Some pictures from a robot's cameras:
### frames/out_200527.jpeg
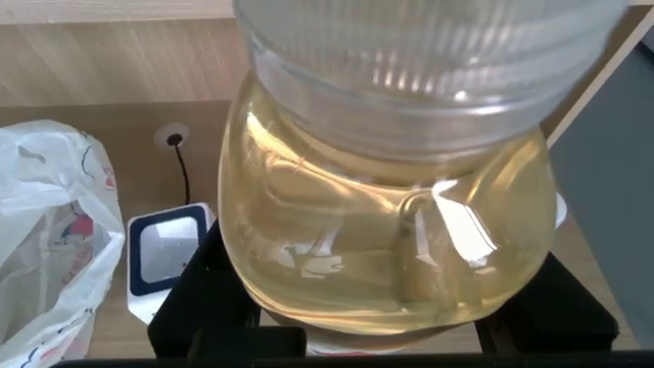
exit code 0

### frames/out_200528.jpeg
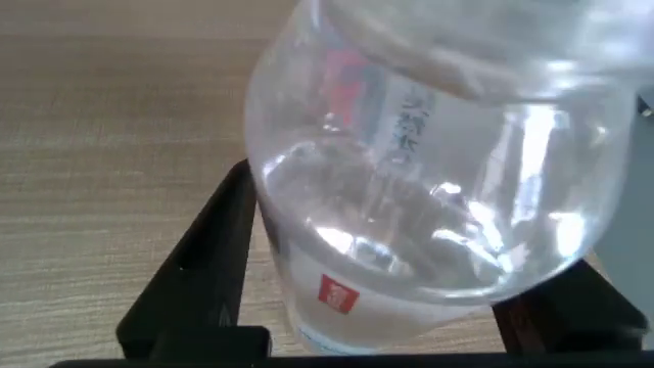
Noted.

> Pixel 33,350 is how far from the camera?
0.134m
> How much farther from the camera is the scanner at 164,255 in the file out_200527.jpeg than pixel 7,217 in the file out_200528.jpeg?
0.186m
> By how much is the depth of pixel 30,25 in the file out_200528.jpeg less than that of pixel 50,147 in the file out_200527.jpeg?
0.172m
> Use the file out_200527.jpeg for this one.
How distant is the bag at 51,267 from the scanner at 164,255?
0.181m
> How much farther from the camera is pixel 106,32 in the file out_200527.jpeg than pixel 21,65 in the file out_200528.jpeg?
0.277m
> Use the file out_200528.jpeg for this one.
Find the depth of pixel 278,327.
0.161m
